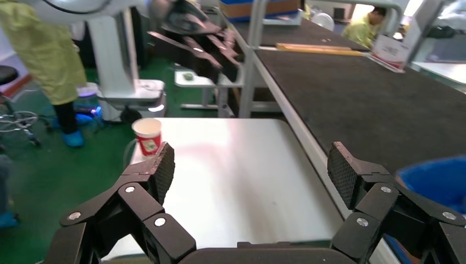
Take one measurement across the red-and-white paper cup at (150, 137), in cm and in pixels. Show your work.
Real size: about 7.2 cm
Endpoints: (136, 137), (160, 137)
Apparent size = 160 - 136 = 24 px
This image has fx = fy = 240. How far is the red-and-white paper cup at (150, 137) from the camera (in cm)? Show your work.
Distance = focal length * real size / apparent size = 240 * 7.2 / 24 = 72.0 cm
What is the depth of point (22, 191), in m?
1.654
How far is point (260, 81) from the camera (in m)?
1.259
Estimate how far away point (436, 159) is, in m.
0.491
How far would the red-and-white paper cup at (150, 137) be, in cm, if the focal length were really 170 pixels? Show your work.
Distance = focal length * real size / apparent size = 170 * 7.2 / 24 = 51.0 cm
